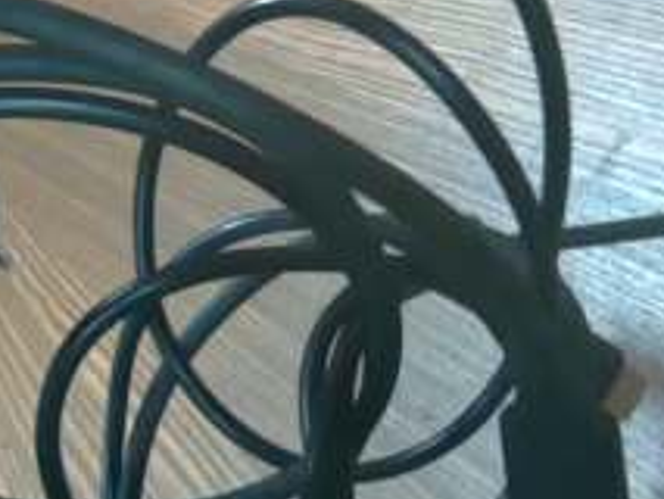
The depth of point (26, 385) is 43.0 cm.
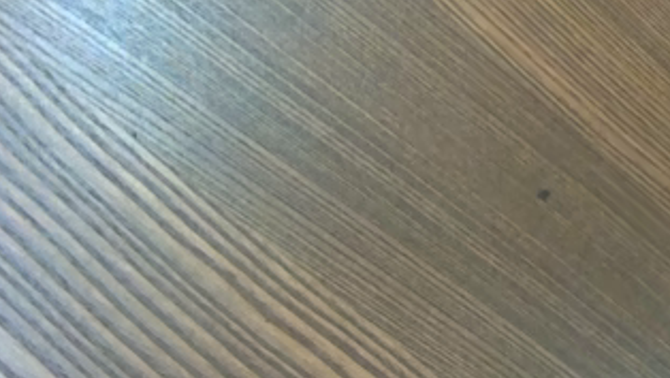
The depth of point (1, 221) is 27.3 cm.
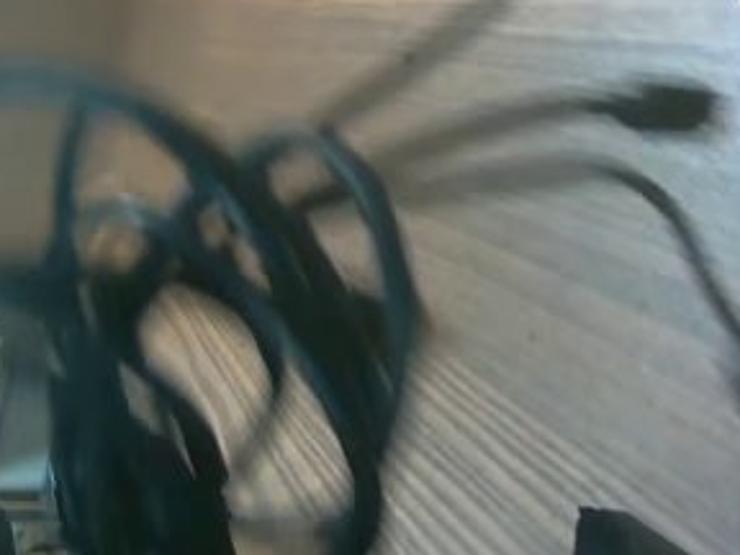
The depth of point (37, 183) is 86.1 cm.
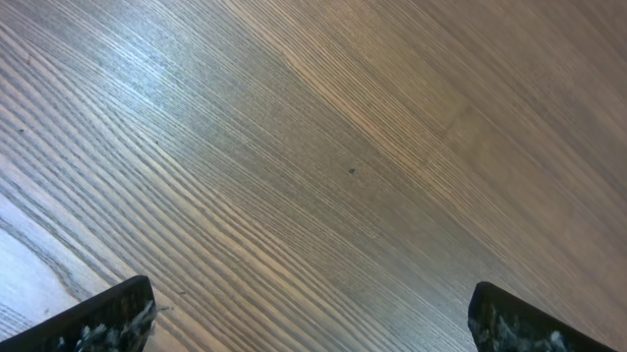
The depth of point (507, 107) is 33.9 cm.
